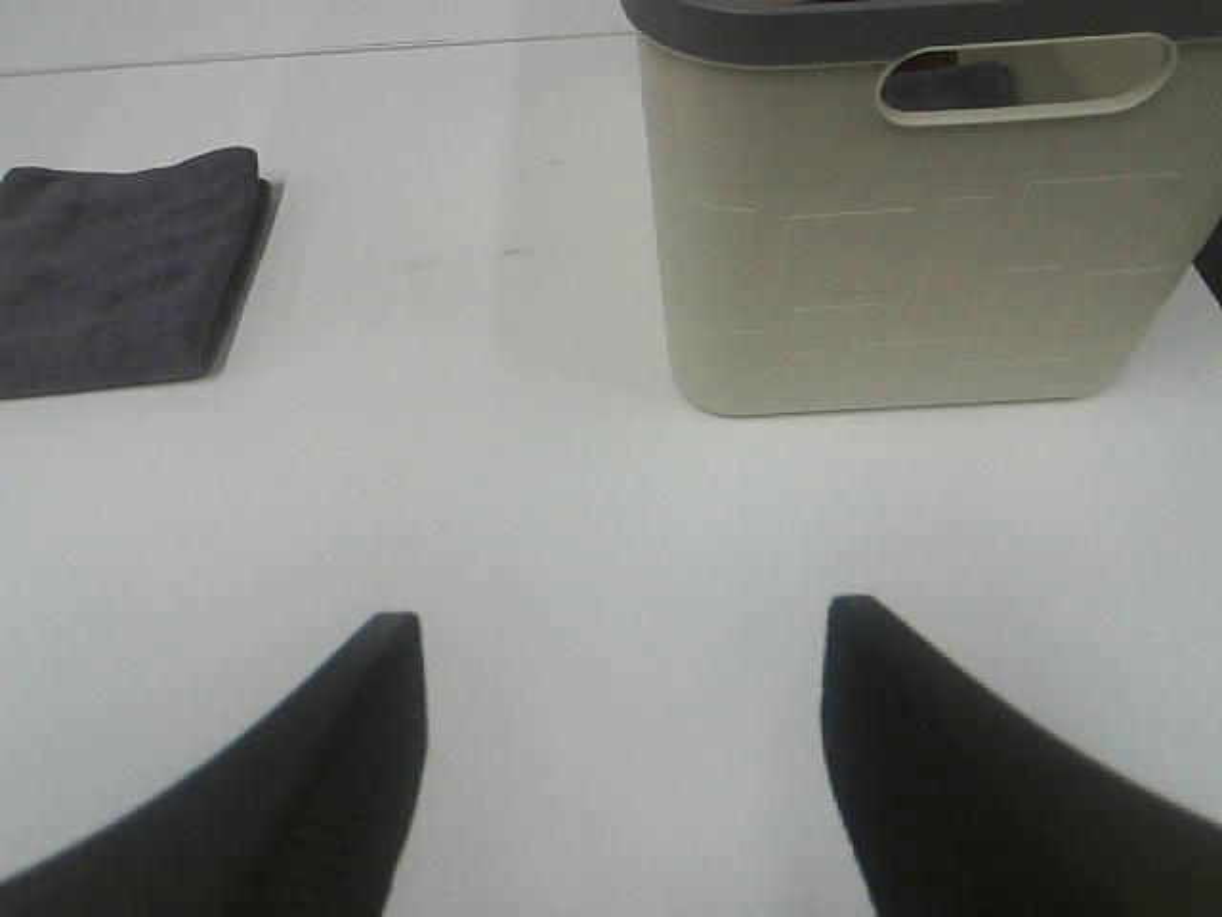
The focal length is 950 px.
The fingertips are 24.1 centimetres off the table.
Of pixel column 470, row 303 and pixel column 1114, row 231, pixel column 470, row 303 is lower.
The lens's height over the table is 35.4 centimetres.
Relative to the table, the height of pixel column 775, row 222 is 12.5 centimetres.
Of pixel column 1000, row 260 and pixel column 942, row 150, pixel column 942, row 150 is higher.
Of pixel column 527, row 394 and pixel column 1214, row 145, pixel column 1214, row 145 is higher.
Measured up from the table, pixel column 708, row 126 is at 16.5 centimetres.
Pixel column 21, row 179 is 2.4 centimetres above the table.
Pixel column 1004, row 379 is 2.2 centimetres above the table.
